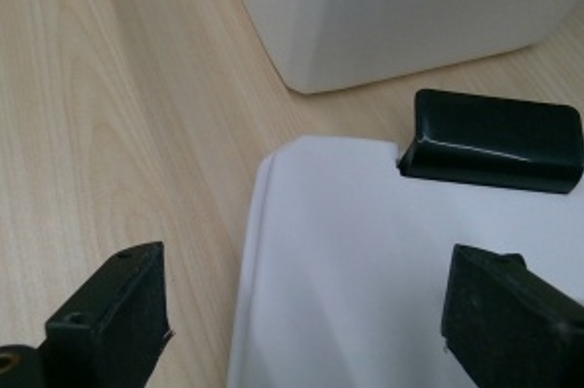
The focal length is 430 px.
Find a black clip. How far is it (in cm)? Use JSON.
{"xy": [493, 139], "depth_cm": 16.3}
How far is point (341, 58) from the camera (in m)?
0.194
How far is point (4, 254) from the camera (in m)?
0.179
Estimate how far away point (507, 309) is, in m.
0.082
